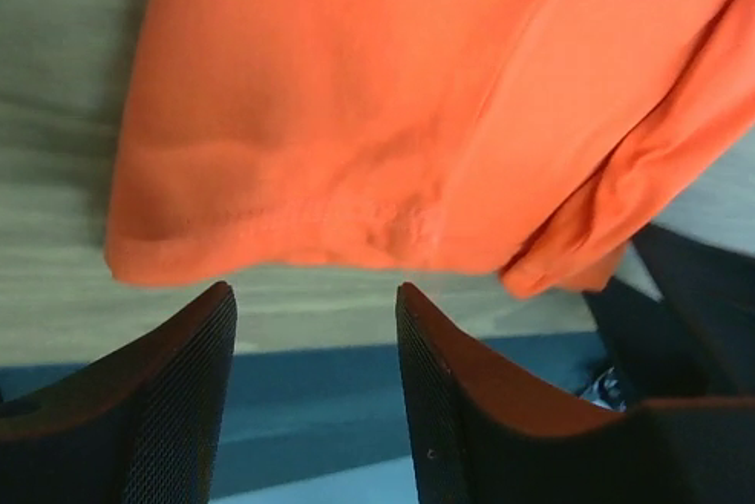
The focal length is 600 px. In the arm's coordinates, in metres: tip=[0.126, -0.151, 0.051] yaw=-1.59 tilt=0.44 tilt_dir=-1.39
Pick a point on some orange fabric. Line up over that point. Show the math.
Orange fabric: at (418, 58)
Where the gripper would land: (257, 189)
Offset right in the picture ~ 0.052 m
Offset up in the picture ~ 0.028 m
Picture right, in the arm's axes = (cos(yaw), sin(yaw)) = (cos(-1.59), sin(-1.59)) = (-0.019, -1.000)
Picture up, in the arm's axes = (-sin(yaw), cos(yaw)) = (1.000, -0.019)
Move = offset right * picture right + offset up * picture up = 0.052 * (-0.019, -1.000) + 0.028 * (1.000, -0.019) = (0.027, -0.053) m
Goal = tip + move = (0.126, -0.151) + (0.027, -0.053) = (0.153, -0.204) m
Length of the move = sqrt(0.027**2 + (-0.053)**2) = 0.059 m
Lined up before the move (within 0.02 m)? 0.059 >= 0.02, so no
